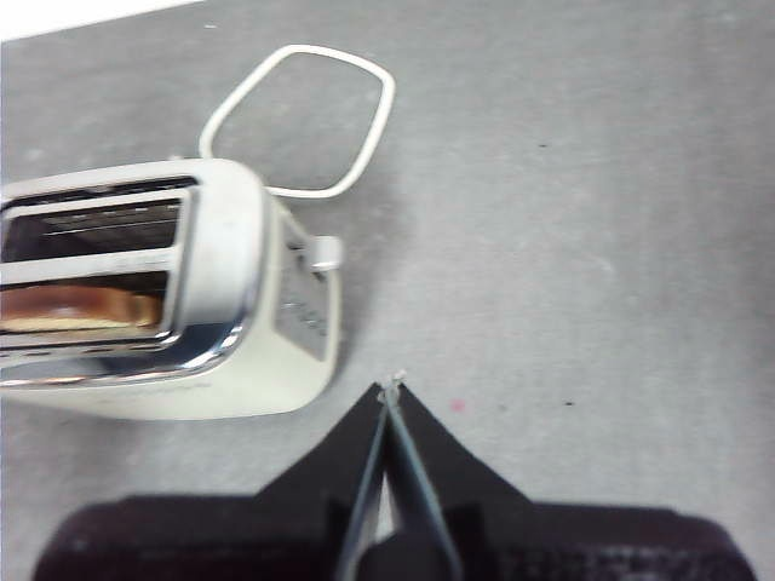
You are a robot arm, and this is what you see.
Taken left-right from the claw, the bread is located 8 inches to the left.
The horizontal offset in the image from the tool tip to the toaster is 6 inches to the left.
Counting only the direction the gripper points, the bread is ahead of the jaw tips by 7 inches.
